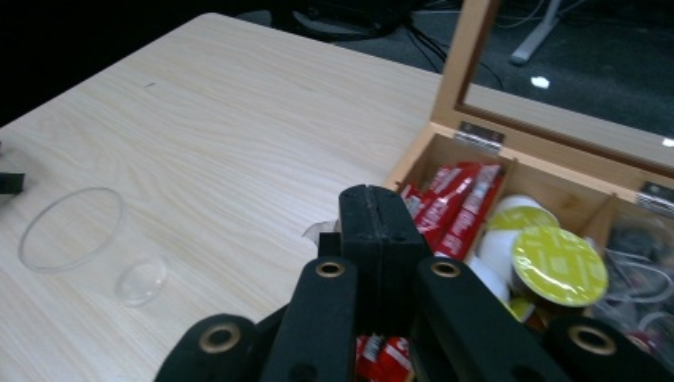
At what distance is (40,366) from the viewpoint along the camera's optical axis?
10.79 inches

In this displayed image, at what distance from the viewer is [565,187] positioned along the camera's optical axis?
268mm

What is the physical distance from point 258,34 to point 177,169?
310 mm

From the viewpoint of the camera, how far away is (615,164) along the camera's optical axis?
247mm

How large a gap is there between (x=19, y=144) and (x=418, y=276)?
585 millimetres

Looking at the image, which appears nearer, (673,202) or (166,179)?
(673,202)

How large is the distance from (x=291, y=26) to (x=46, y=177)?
1.463 meters

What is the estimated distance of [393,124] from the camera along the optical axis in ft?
1.376

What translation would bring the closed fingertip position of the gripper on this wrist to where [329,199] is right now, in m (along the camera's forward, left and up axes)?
(0.243, 0.016, -0.003)

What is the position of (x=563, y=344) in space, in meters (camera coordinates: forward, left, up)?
(0.055, -0.037, -0.025)

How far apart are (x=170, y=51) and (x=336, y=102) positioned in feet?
1.063

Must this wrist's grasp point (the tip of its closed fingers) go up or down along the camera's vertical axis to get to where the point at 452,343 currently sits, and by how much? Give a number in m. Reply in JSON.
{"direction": "down", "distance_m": 0.019}

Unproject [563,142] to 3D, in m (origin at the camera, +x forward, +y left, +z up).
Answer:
(0.263, -0.174, 0.037)

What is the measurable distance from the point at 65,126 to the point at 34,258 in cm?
31.0

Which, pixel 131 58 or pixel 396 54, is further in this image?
pixel 396 54

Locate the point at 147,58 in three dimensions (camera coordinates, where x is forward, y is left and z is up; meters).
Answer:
(0.569, 0.314, 0.219)

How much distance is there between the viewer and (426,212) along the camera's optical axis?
24.2cm

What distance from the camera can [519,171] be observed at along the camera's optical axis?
281mm

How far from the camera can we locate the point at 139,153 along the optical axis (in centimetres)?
42.3

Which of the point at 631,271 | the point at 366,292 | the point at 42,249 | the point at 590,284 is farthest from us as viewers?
the point at 42,249

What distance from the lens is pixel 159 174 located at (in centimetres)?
39.8

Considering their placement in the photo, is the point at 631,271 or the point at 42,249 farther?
the point at 42,249

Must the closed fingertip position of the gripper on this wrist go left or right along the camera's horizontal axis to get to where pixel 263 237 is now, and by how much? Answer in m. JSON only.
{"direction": "left", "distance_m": 0.079}

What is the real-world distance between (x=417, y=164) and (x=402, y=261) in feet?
0.697

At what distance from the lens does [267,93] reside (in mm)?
479

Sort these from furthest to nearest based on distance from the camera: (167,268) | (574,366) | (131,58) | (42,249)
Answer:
(131,58)
(167,268)
(42,249)
(574,366)

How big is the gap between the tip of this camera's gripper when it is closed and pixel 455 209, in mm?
153
